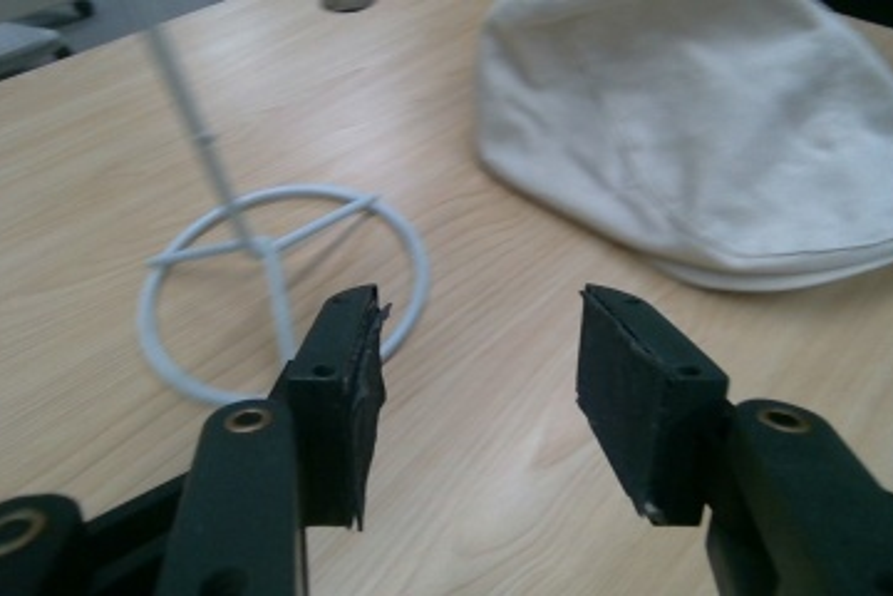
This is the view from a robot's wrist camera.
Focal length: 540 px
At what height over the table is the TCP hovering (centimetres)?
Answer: 11.1 cm
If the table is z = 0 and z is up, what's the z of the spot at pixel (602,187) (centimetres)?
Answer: 1.9 cm
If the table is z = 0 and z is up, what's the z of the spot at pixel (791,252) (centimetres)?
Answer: 2.4 cm
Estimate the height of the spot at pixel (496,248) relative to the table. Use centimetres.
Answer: 0.0 cm
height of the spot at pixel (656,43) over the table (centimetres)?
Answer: 6.7 cm
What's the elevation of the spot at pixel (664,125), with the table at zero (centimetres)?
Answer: 4.1 cm
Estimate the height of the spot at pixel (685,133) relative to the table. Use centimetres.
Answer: 4.1 cm
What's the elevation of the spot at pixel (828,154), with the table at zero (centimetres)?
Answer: 3.4 cm
